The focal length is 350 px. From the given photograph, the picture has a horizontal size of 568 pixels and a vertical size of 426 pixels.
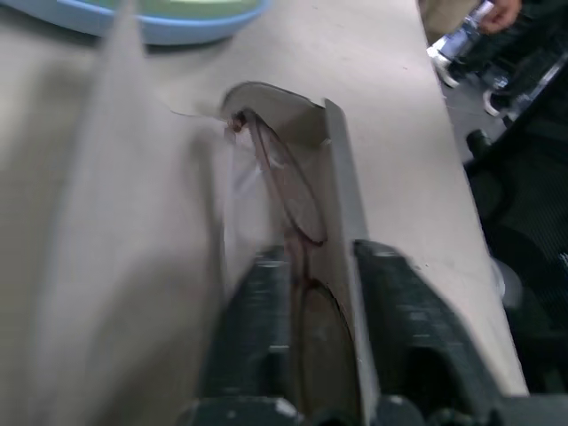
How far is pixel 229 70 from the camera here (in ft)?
0.58

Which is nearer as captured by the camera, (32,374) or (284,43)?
(32,374)

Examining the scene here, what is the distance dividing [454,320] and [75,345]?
12.6cm

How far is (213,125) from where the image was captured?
177 mm

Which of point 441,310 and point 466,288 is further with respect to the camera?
point 466,288

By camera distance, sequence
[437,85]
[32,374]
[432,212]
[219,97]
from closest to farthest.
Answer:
[32,374], [219,97], [432,212], [437,85]

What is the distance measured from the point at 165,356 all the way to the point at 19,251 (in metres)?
0.06

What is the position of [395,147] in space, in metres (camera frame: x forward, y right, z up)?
(0.213, 0.068, 0.041)

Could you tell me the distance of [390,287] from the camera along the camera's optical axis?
79 millimetres

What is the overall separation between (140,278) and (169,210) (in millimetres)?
31

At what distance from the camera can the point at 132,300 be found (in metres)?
0.14

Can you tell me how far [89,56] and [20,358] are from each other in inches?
4.68

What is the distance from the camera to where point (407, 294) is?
7.7 cm

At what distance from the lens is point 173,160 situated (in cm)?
16.3

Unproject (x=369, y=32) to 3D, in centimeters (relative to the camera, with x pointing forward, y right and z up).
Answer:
(27.1, 6.7, 14.3)

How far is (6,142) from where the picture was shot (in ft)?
0.39

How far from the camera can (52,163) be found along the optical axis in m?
0.12
